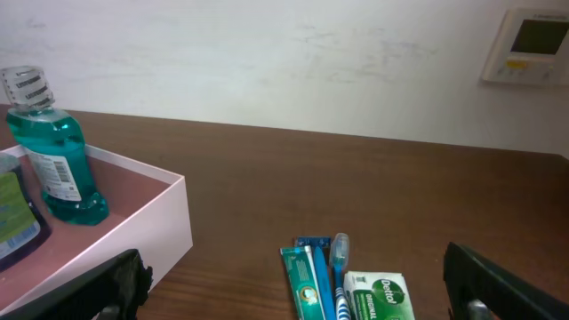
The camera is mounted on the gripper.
How far is the spot at (389, 206) located from the spot at (120, 280) (cm)? Leave out the unit. 39.1
Quick one: depth of the spot at (22, 122) (cm)? Leave out the unit. 26.7
depth from camera for the spot at (389, 206)
Answer in cm. Leave out the unit. 41.4
From where this photo was taken, how far away is the spot at (53, 266) (cm)? Leave out the unit. 28.2
